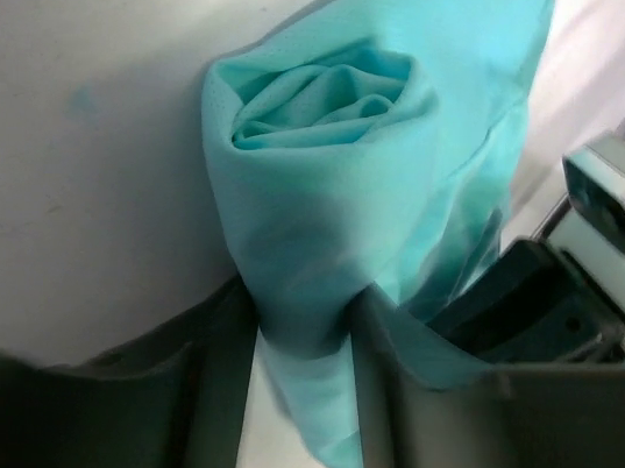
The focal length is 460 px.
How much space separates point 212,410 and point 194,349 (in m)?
0.016

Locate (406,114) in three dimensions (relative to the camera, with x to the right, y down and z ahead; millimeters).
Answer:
(24, -31, 116)

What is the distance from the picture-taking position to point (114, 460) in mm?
56

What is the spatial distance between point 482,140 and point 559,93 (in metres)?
0.160

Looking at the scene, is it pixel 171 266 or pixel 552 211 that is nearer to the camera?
pixel 171 266

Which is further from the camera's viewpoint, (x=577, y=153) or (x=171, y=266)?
(x=577, y=153)

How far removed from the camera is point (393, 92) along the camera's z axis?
12.2cm

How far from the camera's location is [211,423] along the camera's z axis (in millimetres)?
89

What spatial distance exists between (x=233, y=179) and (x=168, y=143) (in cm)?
1.7

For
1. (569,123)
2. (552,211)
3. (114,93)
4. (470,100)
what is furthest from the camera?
(552,211)

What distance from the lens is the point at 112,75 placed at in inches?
3.43

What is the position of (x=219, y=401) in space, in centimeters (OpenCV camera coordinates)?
(-1.9, 3.4, 9.4)

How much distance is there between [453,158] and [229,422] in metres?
0.145

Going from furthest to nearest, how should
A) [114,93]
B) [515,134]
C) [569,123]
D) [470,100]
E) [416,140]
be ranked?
[569,123]
[515,134]
[470,100]
[416,140]
[114,93]

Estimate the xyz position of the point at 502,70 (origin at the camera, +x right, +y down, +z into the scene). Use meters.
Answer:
(0.086, -0.074, 0.201)

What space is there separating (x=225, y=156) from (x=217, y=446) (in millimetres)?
60

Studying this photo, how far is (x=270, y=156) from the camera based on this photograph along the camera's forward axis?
0.324ft

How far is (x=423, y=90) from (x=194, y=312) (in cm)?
8.1

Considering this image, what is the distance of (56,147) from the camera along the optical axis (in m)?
0.086

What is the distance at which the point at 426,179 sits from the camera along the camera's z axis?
0.433 feet

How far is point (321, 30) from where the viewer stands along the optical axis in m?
0.113

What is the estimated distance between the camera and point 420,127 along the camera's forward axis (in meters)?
0.116

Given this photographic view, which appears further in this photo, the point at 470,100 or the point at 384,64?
the point at 470,100
